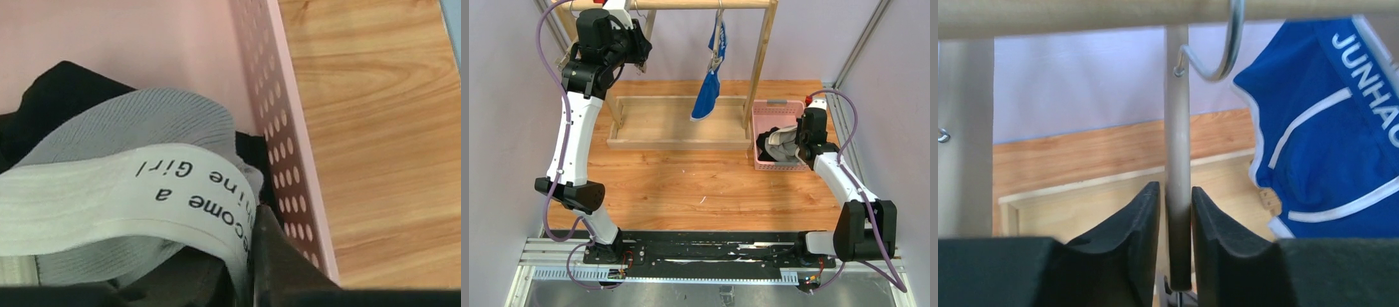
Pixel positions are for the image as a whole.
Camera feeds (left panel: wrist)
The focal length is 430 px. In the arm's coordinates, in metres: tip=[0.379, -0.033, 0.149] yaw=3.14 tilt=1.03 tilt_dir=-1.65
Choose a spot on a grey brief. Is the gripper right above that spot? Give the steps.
Grey brief: pixel (134, 122)
Where the gripper would land: (246, 217)
Gap right in the picture: about -0.042 m
Gap up in the picture: about 0.036 m
Picture right, in the arm's axes = (cos(yaw), sin(yaw)) = (cos(3.14), sin(3.14)) = (-1.000, 0.002)
Picture up, in the arm's axes = (-sin(yaw), cos(yaw)) = (-0.002, -1.000)
Move = gap right * picture right + gap up * picture up = -0.042 * (-1.000, 0.002) + 0.036 * (-0.002, -1.000) = (0.042, -0.036) m
Goal = tip + move = (0.379, -0.033) + (0.042, -0.036) = (0.421, -0.069) m
Distance to move = sqrt(0.042^2 + (-0.036)^2) = 0.055 m
Lined up (within 0.02 m)? 0.055 >= 0.02, so no
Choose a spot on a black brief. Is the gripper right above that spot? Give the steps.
Black brief: pixel (44, 96)
Where the gripper would land: (246, 217)
Gap right in the picture: about -0.109 m
Gap up in the picture: about 0.071 m
Picture right, in the arm's axes = (cos(yaw), sin(yaw)) = (cos(3.14), sin(3.14)) = (-1.000, 0.002)
Picture up, in the arm's axes = (-sin(yaw), cos(yaw)) = (-0.002, -1.000)
Move = gap right * picture right + gap up * picture up = -0.109 * (-1.000, 0.002) + 0.071 * (-0.002, -1.000) = (0.109, -0.071) m
Goal = tip + move = (0.379, -0.033) + (0.109, -0.071) = (0.488, -0.104) m
Distance to move = sqrt(0.109^2 + (-0.071)^2) = 0.130 m
Lined up (within 0.02 m)? 0.130 >= 0.02, so no
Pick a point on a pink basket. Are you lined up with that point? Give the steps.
Pink basket: pixel (284, 122)
Where the gripper would land: (246, 217)
Gap right in the picture: about 0.024 m
Gap up in the picture: about 0.050 m
Picture right, in the arm's axes = (cos(yaw), sin(yaw)) = (cos(3.14), sin(3.14)) = (-1.000, 0.002)
Picture up, in the arm's axes = (-sin(yaw), cos(yaw)) = (-0.002, -1.000)
Move = gap right * picture right + gap up * picture up = 0.024 * (-1.000, 0.002) + 0.050 * (-0.002, -1.000) = (-0.024, -0.050) m
Goal = tip + move = (0.379, -0.033) + (-0.024, -0.050) = (0.355, -0.083) m
Distance to move = sqrt((-0.024)^2 + (-0.050)^2) = 0.055 m
Lined up (within 0.02 m)? 0.055 >= 0.02, so no
